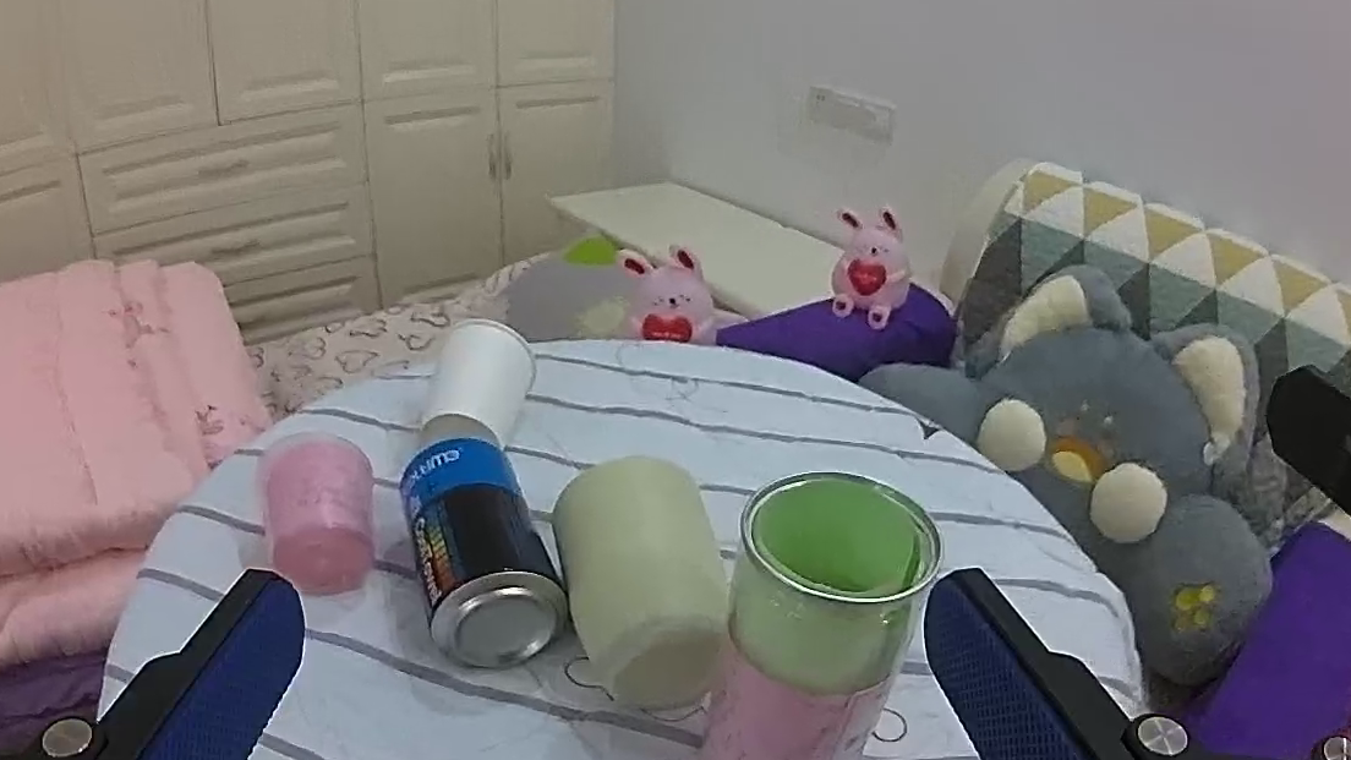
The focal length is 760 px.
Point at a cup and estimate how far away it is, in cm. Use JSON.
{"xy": [486, 367], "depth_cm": 48.1}
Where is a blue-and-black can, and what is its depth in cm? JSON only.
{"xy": [492, 589], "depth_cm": 31.5}
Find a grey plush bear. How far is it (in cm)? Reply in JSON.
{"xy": [1117, 428], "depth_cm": 74.1}
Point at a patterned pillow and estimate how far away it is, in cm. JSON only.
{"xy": [1179, 268], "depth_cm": 81.1}
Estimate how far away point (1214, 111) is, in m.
0.82
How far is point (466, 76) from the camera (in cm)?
200.8
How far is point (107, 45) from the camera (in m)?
1.46
